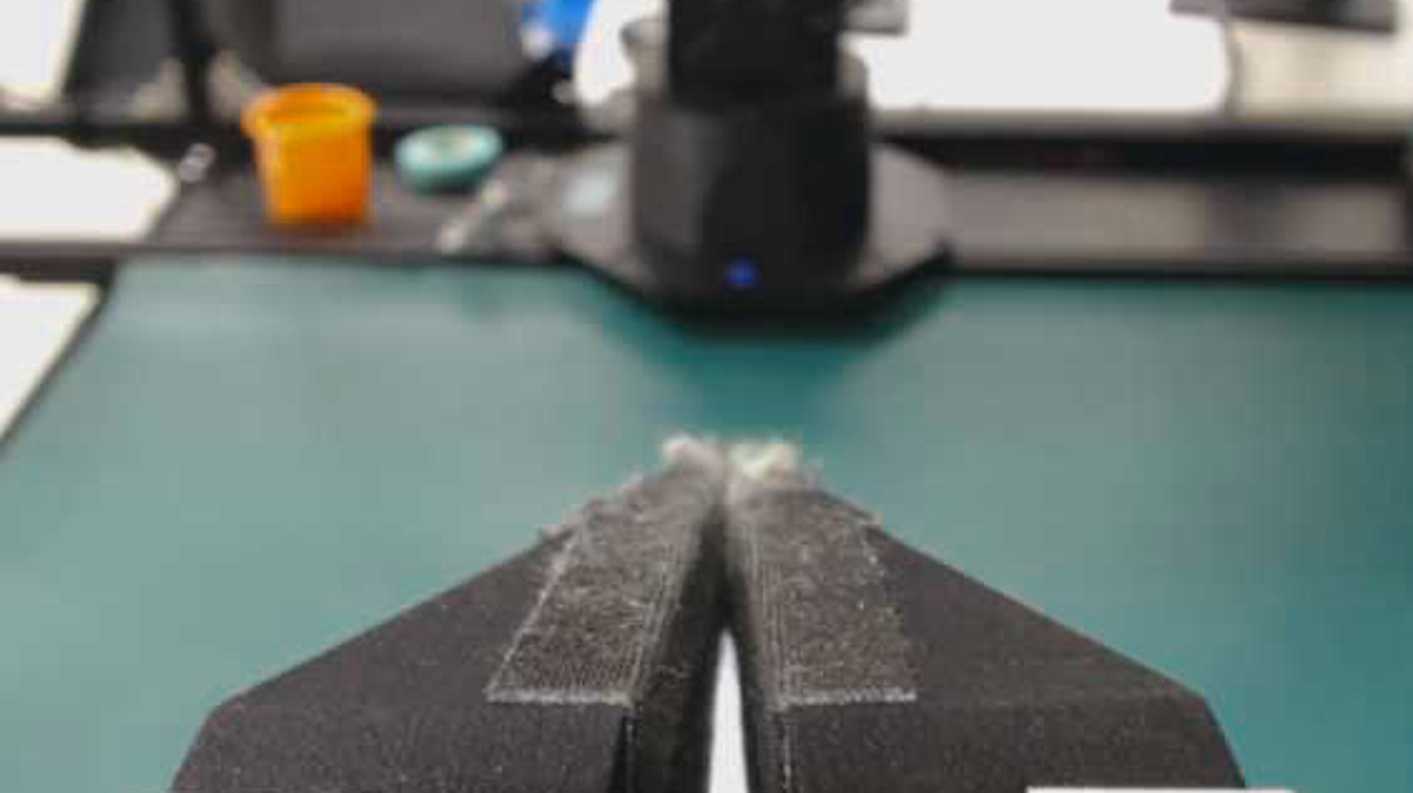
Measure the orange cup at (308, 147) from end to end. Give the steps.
Real span ≈ 7.8 cm
Opposite edges: (308, 86), (308, 227)
Span in pixels = 227 - 86 = 141 px
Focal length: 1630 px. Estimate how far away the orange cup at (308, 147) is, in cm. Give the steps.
Depth = focal length × real span / span in pixels = 1630 × 7.8 / 141 = 90.2 cm
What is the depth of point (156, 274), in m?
0.814
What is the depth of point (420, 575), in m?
0.610
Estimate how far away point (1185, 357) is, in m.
0.773
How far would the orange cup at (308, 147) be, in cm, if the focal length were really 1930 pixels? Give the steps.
Depth = focal length × real span / span in pixels = 1930 × 7.8 / 141 = 106.8 cm
